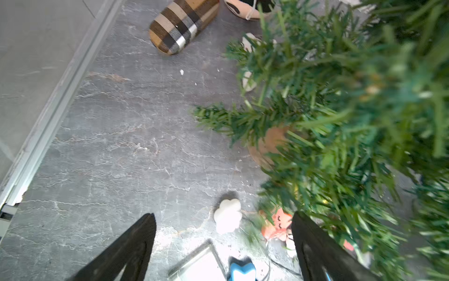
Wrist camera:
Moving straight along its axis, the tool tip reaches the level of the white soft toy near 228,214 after 11.7 cm.
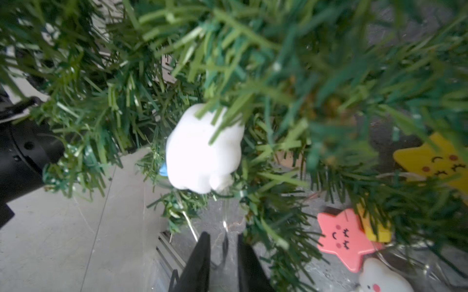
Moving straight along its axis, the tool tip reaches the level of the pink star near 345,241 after 5.6 cm.
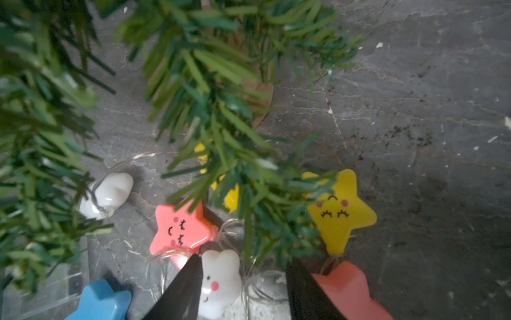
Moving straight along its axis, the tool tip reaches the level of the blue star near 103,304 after 2.2 cm.
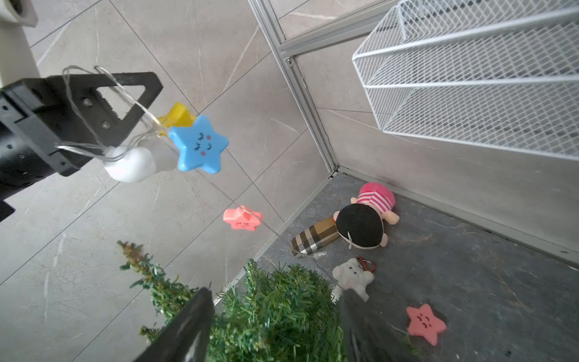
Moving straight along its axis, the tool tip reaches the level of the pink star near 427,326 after 15.7 cm.
